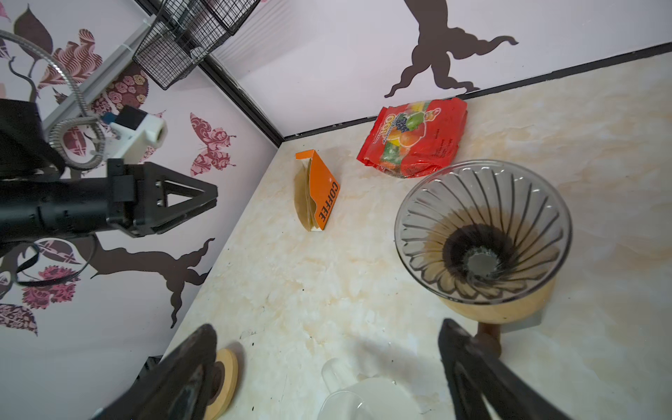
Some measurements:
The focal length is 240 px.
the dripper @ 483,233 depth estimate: 22 centimeters.
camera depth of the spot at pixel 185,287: 70 centimeters.
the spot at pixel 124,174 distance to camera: 25 centimeters.
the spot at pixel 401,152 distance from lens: 43 centimeters.
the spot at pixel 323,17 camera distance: 50 centimeters.
